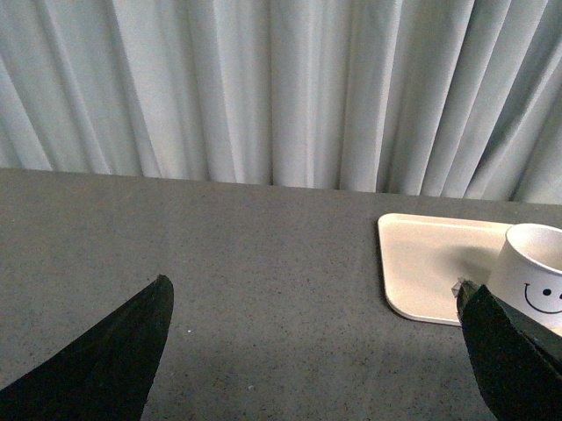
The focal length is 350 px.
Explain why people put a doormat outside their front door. It lets people wipe dirt and water off their shoes before going inside.
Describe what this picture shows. A white mug with a smiley face sits on a flat, pale rectangular tray on a dark grey surface, with a light grey curtain behind and two dark gripper fingers at the lower edges.
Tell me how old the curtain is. I can't tell the curtain's age from the photo.
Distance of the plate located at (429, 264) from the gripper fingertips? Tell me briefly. Distance is 439 mm.
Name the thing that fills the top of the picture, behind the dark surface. It's a light grey curtain hanging in folds.
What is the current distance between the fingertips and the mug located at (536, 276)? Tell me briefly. 365 mm in a straight line.
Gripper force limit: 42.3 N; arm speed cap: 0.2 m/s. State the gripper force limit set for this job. The gripper force limit is 42.3 N.
